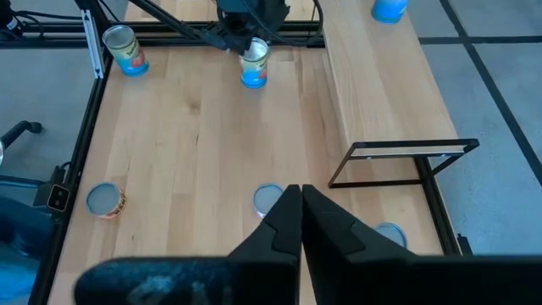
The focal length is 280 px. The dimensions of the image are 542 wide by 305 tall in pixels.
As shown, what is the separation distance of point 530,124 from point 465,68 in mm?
520

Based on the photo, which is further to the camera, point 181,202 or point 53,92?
point 53,92

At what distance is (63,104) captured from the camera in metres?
1.58

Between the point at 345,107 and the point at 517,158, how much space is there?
1.69 meters

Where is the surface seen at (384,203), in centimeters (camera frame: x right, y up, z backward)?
(23.6, -10.9, -56.2)

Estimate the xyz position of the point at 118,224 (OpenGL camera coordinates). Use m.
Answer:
(-0.291, -0.143, -0.522)

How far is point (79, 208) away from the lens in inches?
20.97

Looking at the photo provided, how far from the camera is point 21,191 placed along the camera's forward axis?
52.81 inches

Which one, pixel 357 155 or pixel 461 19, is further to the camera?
pixel 461 19

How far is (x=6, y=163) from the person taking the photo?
140.5cm

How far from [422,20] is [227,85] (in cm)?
202.9

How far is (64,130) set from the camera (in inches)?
58.97

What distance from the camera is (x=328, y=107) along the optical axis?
2.191 ft

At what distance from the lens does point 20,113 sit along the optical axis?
1.54 m

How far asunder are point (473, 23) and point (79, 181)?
2662mm

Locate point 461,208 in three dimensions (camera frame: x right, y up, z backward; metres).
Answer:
(1.000, -0.303, -1.413)

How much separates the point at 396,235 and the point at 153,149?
0.52 meters

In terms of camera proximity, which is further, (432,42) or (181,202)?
(432,42)

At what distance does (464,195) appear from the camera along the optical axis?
144.6 cm

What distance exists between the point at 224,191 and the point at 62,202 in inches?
11.99

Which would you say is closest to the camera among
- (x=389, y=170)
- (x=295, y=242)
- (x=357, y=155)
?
(x=295, y=242)

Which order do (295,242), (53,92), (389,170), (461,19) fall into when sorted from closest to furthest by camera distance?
(295,242) < (389,170) < (53,92) < (461,19)

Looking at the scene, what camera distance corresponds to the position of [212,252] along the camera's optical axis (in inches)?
19.94
